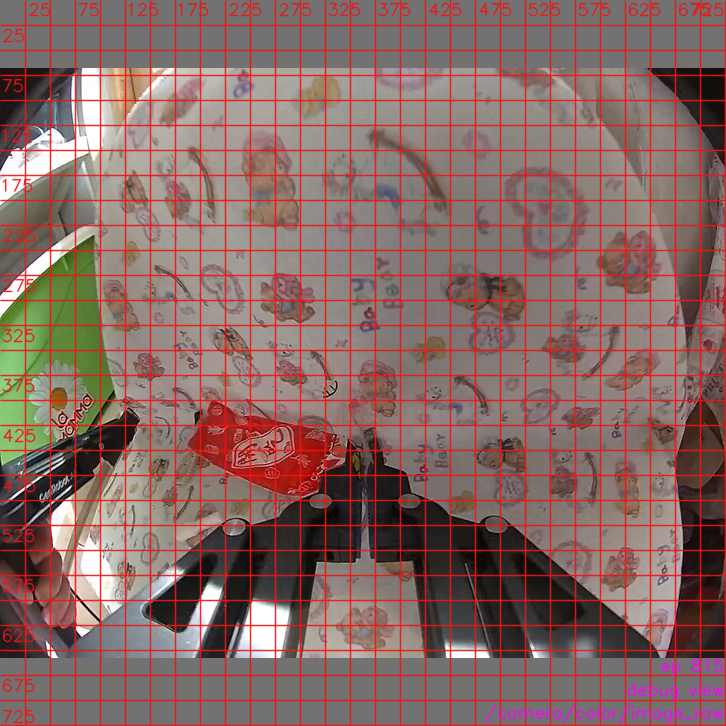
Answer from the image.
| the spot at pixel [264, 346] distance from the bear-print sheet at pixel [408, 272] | 4.1 inches |
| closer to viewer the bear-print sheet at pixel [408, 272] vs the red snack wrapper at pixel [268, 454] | the bear-print sheet |
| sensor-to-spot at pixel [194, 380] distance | 8.7 inches |
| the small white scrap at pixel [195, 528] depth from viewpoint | 6.8 inches |
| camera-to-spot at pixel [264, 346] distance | 6.7 inches |
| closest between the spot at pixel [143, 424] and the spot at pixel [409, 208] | the spot at pixel [409, 208] |
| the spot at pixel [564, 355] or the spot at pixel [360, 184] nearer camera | the spot at pixel [360, 184] |
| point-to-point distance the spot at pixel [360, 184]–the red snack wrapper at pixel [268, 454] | 7.2 inches |
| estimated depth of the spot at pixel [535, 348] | 4.9 inches |
